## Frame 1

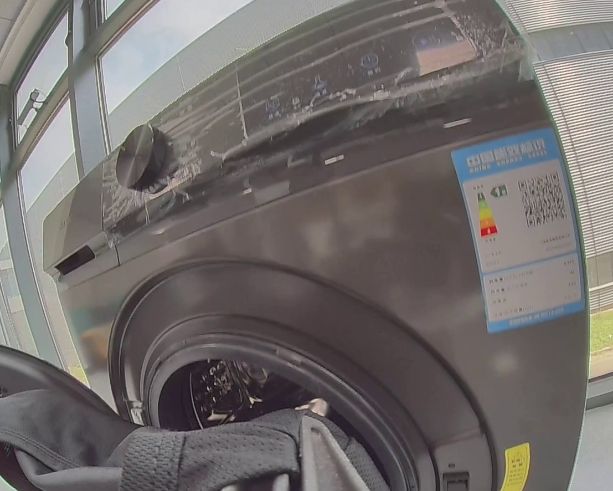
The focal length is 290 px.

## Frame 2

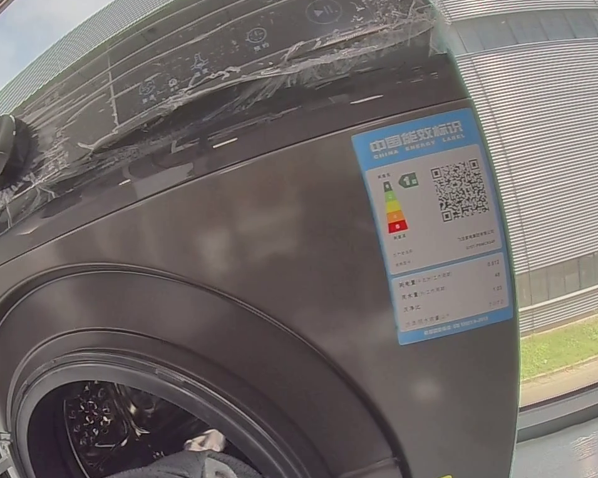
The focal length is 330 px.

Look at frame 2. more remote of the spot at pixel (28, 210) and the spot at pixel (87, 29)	spot at pixel (87, 29)
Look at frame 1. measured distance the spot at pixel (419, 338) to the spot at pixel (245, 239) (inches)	5
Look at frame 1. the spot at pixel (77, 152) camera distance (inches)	43
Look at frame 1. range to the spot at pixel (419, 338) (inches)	7
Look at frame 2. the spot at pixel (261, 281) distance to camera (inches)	7
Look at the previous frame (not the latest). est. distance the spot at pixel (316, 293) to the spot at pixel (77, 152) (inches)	58
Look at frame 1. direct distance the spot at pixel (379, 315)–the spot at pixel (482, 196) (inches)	4
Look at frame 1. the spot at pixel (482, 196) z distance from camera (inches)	6
